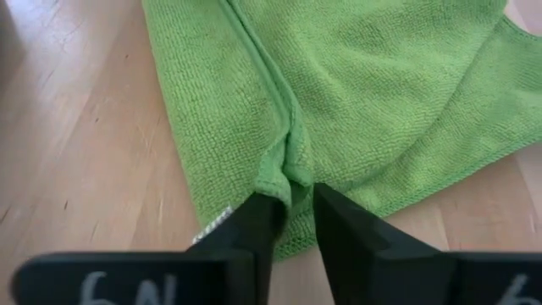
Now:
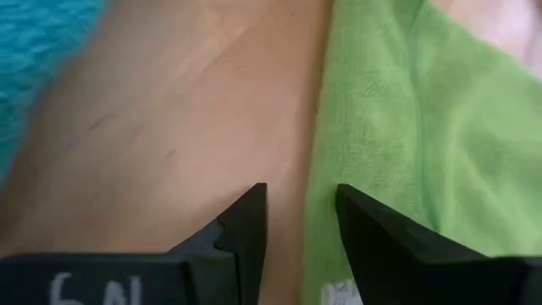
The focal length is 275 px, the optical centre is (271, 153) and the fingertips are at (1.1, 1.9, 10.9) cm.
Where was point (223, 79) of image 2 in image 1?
[87, 134]
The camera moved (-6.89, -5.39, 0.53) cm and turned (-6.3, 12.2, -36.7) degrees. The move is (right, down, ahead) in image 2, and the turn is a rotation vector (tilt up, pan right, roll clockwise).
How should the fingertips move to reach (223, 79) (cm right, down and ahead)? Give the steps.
Match in image 1: (87, 134)
Lens distortion: small
Corrected for the turn = (87, 134) rotated by (6.3, -12.2, 36.7) degrees = (54, -53)
Shift in x = 54 - 223 = -169 px
Pixels from centre = 54 - 271 = -217 px
Depth = (focal length * move right - pixels from centre * move ahead) / shift = (275 * (-6.89) - (-217) * 0.53) / (-169) = (-1894.75 - (-115.01)) / (-169) = -1779.74 / (-169) = 10.5 cm
Right of the camera = (x - centre x) * depth / focal length = (223 - 271) * 10.5 / 275 = -1.8 cm
Down from the camera = (y - centre y) * depth / focal length = (79 - 153) * 10.5 / 275 = -2.8 cm
From the fingertips = (right, down, depth) - fingertips = (-1.8, -2.8, 10.5) - (1.1, 1.9, 10.9) = (-2.9, -4.7, -0.4) cm
Between the fingers? no
